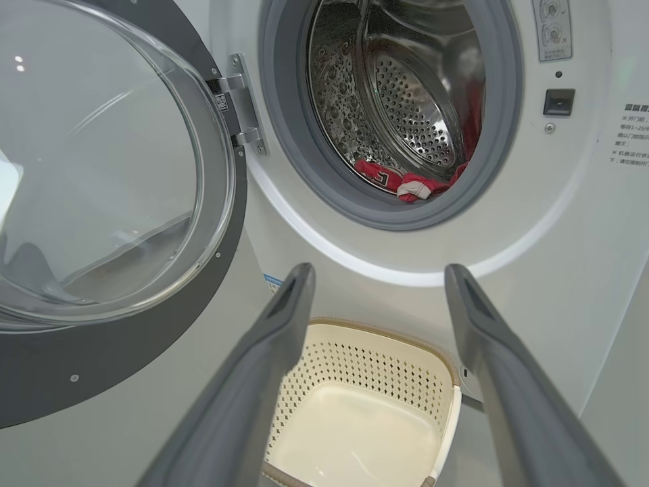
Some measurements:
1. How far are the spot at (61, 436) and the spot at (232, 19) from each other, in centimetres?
72.0 centimetres.
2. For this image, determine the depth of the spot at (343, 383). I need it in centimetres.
55.5 centimetres.
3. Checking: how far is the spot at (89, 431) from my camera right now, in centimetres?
60.4 centimetres.
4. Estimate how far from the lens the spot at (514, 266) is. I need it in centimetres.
31.8 centimetres.
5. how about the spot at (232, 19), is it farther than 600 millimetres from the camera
No.
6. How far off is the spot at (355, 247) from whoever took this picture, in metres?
0.481 metres.
